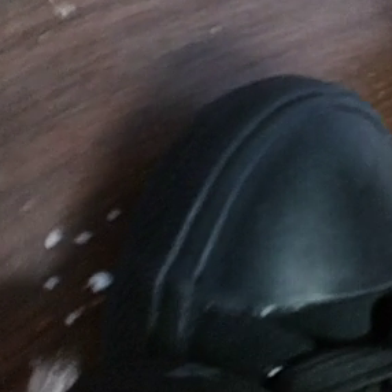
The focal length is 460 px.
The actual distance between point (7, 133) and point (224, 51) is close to 67 mm.
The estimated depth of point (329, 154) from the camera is 101 mm.
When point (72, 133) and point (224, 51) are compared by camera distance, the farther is point (224, 51).
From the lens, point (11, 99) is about 100 mm away.
